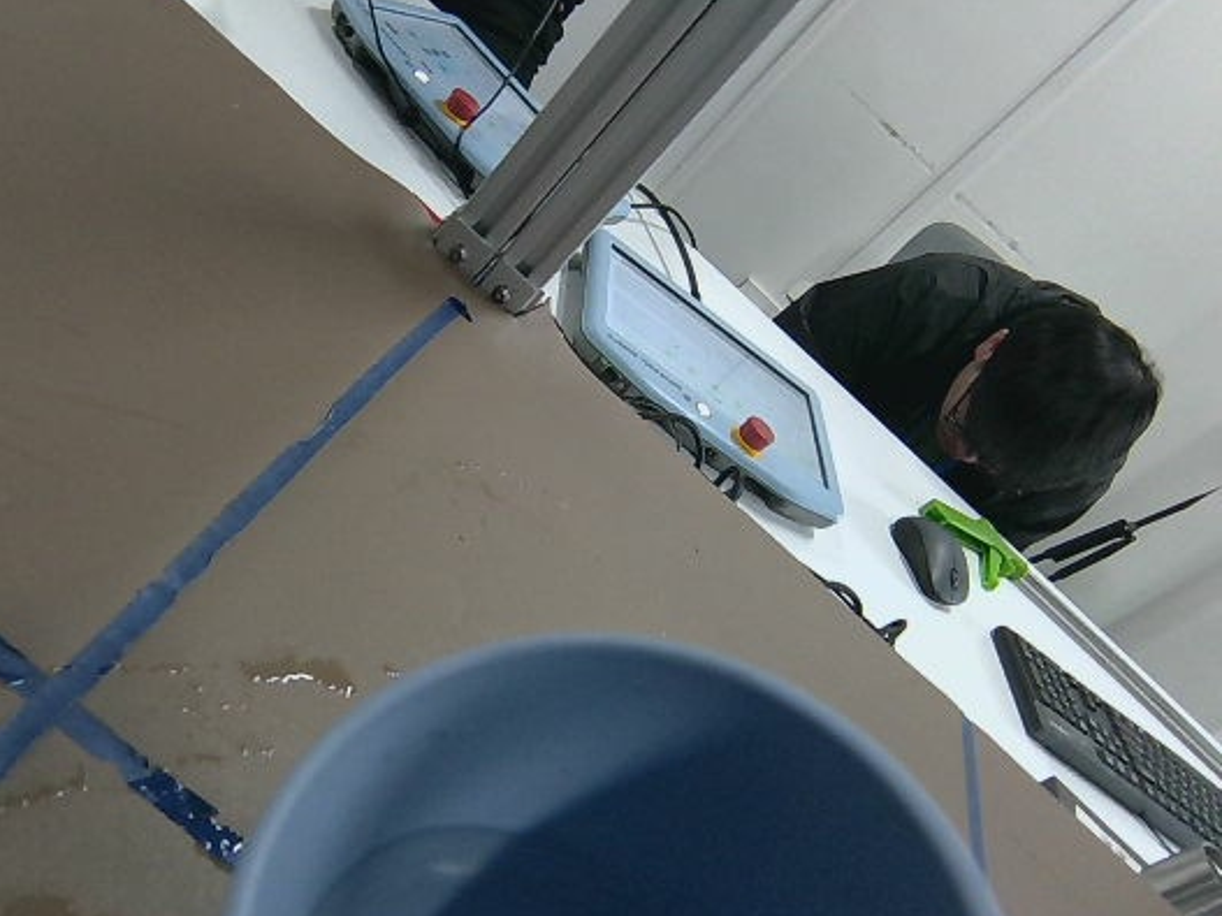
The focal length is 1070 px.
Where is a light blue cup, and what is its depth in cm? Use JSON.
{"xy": [585, 831], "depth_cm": 17.5}
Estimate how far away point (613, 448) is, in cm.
59.2
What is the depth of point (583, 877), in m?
0.18
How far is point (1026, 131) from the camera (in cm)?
215.3
